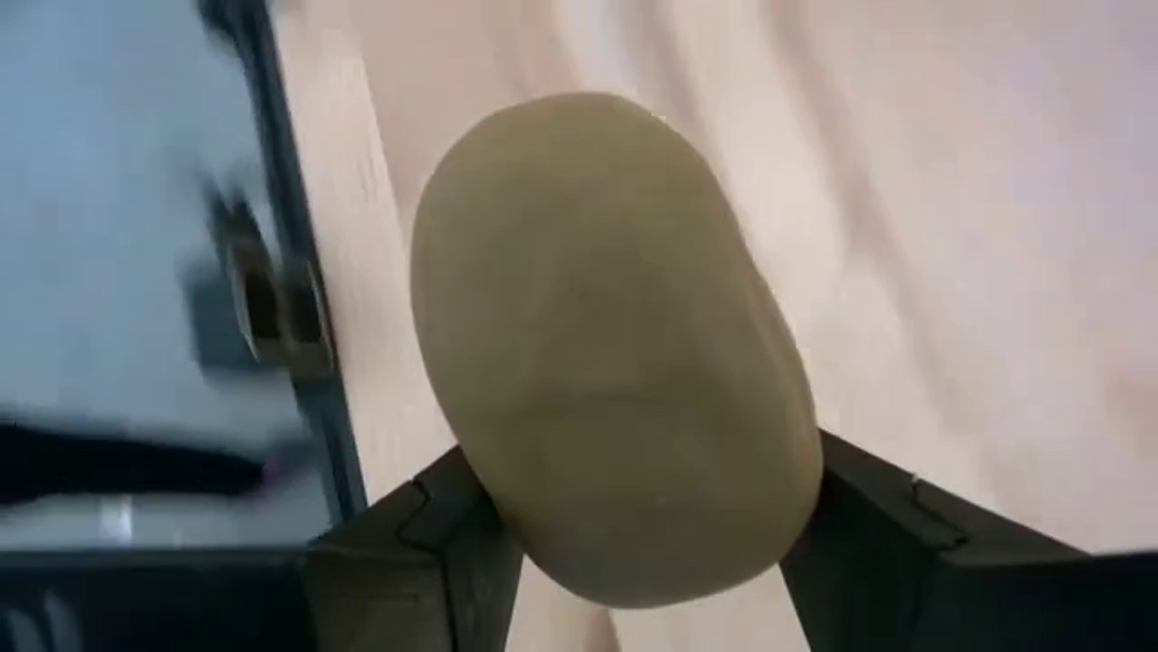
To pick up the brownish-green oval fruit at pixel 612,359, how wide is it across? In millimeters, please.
43 millimeters

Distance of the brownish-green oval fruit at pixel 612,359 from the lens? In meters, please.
0.07 meters

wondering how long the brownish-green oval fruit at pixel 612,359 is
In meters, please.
0.07 meters

